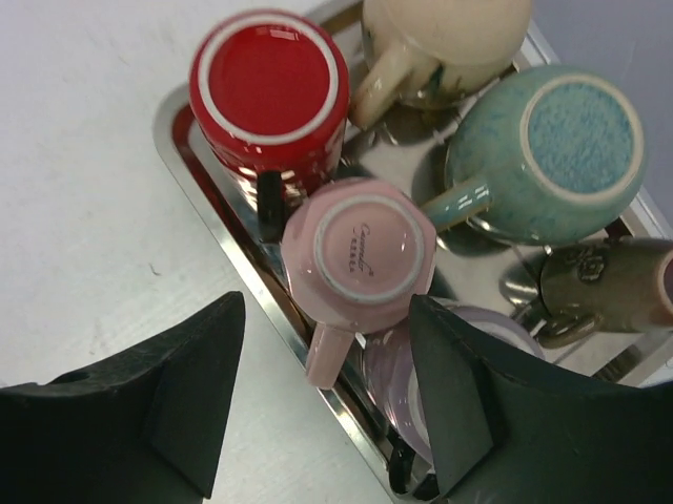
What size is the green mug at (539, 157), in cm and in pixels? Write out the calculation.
True size ≈ 10.1 cm
Edges: (523, 243), (557, 65)
Size in pixels = √((557 − 523)² + (243 − 65)²) = 181 px
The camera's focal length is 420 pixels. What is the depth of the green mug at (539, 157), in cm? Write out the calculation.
Distance = focal length × true size / size in pixels = 420 × 10.1 / 181 = 23.4 cm
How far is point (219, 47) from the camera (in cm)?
20.7
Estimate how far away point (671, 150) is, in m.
0.325
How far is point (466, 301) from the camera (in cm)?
29.3
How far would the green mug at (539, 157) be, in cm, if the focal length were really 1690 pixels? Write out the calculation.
Distance = focal length × true size / size in pixels = 1690 × 10.1 / 181 = 94.3 cm
